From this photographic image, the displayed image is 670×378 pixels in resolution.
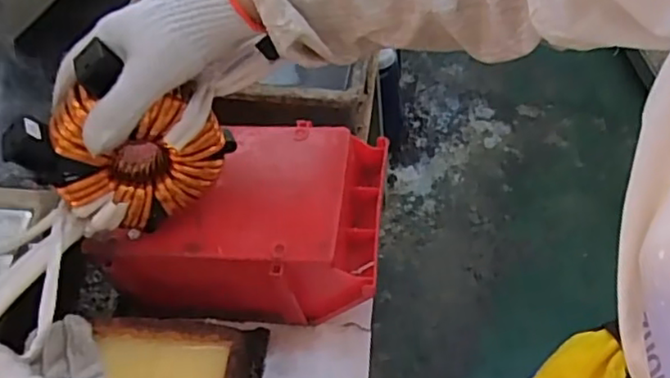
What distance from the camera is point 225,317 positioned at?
606 mm

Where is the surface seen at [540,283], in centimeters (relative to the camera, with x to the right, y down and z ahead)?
(48.1, 22.0, 143.3)

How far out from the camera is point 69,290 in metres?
0.63

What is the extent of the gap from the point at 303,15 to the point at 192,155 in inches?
5.49

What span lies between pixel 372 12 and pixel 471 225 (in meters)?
1.19

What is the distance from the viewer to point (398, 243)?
153.2cm

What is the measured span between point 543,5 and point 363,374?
35.1 cm

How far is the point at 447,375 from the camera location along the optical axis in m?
1.36

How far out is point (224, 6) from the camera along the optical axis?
413 millimetres

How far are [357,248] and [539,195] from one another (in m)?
1.14

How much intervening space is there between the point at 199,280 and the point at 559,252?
1137 mm

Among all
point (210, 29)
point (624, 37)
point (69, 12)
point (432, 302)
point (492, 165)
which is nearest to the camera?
point (624, 37)

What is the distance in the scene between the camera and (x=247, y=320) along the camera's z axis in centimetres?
60.4

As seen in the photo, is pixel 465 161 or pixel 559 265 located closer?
pixel 559 265

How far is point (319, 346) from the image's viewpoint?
57.9cm

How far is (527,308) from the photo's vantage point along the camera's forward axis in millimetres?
1401

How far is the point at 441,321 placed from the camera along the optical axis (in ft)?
4.62

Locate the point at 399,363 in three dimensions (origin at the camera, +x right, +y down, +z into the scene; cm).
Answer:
(14.5, 38.4, 138.1)

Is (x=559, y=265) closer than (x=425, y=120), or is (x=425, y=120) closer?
(x=559, y=265)

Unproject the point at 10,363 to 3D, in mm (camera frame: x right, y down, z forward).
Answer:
(-192, 104, 397)

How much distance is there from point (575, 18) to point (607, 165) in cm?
135.9

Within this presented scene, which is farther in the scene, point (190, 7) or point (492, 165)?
point (492, 165)

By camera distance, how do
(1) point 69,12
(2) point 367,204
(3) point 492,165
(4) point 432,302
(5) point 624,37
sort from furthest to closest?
(3) point 492,165, (4) point 432,302, (1) point 69,12, (2) point 367,204, (5) point 624,37
